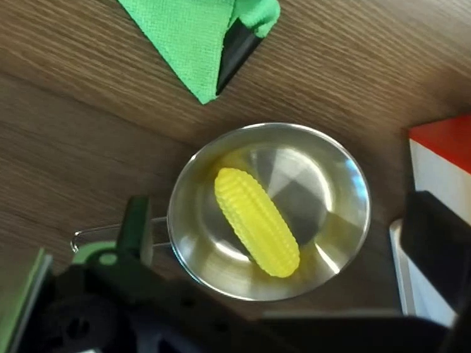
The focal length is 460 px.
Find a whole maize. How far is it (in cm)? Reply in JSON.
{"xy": [257, 222], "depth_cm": 31.6}
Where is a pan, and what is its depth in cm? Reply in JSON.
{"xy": [312, 209], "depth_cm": 33.7}
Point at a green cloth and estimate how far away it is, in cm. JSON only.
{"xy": [175, 4], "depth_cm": 28.4}
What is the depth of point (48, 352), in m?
0.100
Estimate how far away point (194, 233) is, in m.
0.339
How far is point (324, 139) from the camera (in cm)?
29.9
